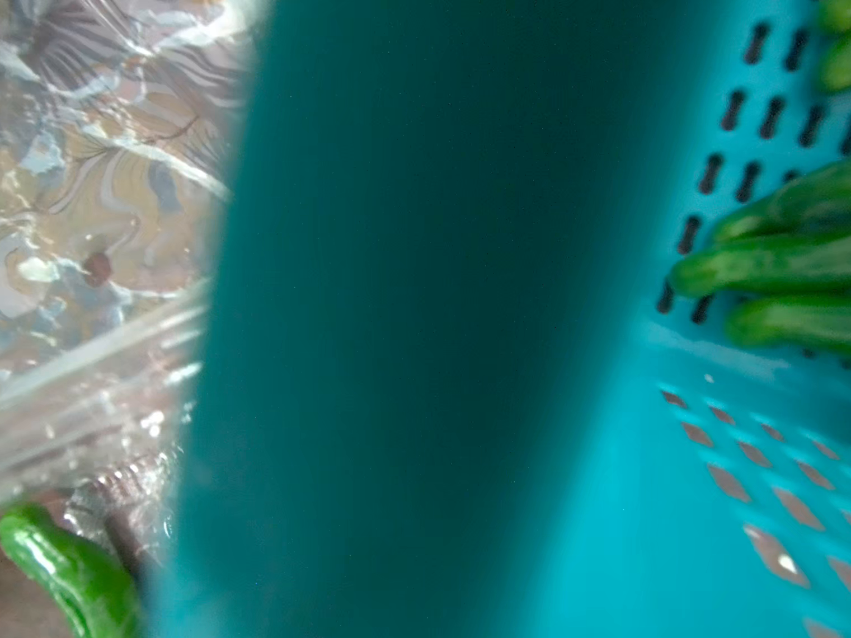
In the gripper's frame, the pepper at (83, 577)'s up/down displacement from the approach line is 2 cm down.
To grasp the pepper at (83, 577), the jaws have to slide left.
